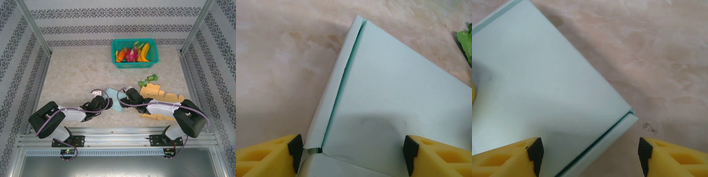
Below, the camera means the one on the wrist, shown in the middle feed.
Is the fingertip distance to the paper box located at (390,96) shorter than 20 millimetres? No
